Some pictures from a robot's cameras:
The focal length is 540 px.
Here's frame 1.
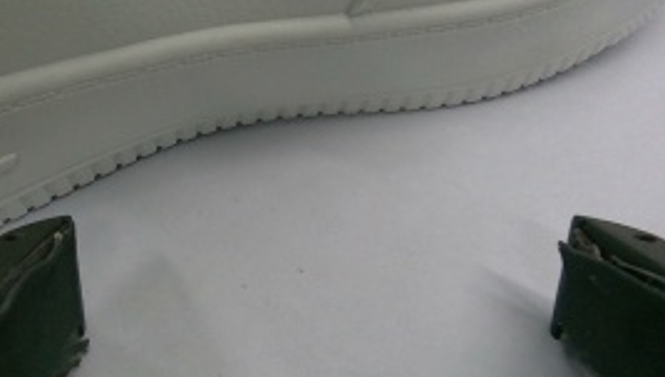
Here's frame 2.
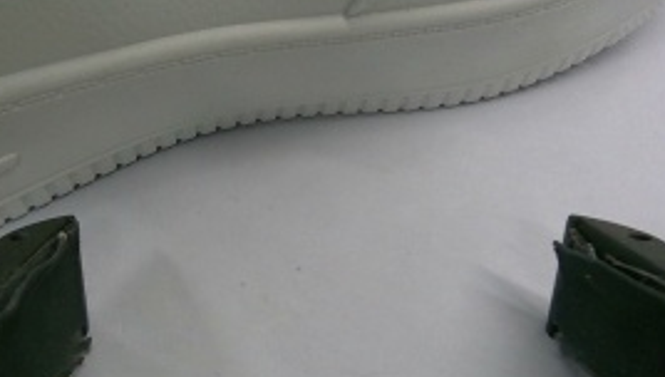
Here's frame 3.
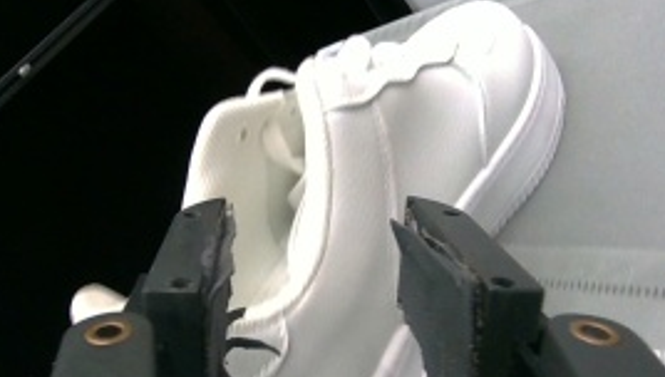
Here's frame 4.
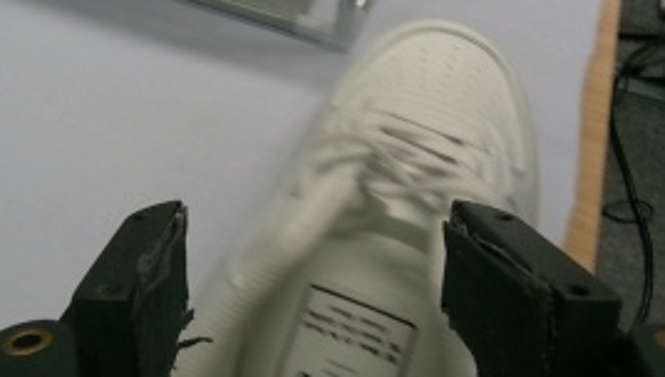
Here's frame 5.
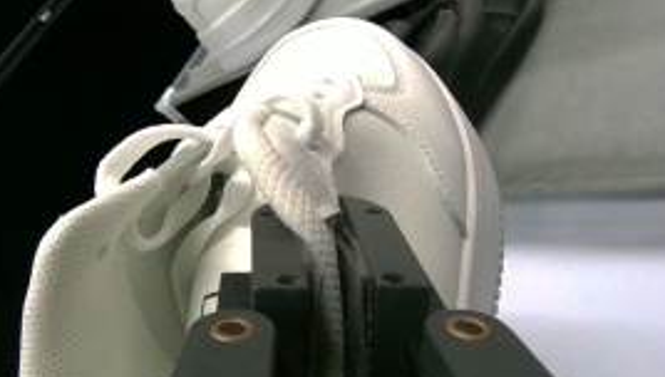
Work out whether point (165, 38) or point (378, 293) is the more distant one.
Looks like point (165, 38).
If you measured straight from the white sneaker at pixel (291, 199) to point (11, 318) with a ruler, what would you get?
approx 131.4 cm
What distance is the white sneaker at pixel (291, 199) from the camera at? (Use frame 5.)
Approximately 10.0 cm.
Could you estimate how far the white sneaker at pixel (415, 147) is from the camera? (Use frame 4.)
The white sneaker at pixel (415, 147) sits about 18.8 cm away.
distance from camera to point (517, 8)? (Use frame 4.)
It's roughly 35.1 cm from the lens.
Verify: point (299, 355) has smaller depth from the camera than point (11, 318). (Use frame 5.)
Yes
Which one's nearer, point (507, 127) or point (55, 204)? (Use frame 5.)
Pretty sure it's point (507, 127).
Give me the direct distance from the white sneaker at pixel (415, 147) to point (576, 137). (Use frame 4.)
About 15.1 cm apart.
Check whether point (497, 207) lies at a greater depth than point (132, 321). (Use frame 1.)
Yes
